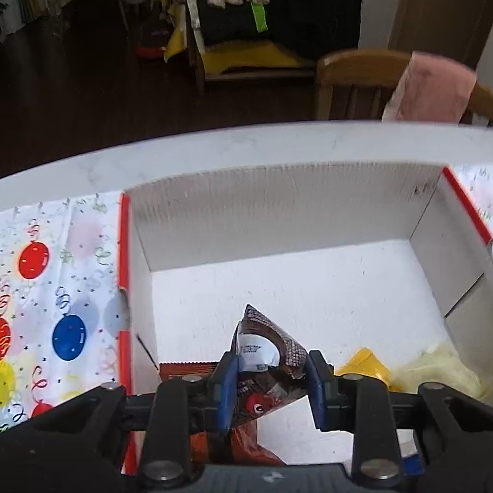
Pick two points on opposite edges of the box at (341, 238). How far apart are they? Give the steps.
Physical size ≈ 17.3 cm
Edges: (335, 366), (345, 163)
Size in the image = √((345 − 335)² + (366 − 163)²) = 203 px
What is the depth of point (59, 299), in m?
0.322
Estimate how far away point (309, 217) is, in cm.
33.3
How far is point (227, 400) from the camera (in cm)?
10.8
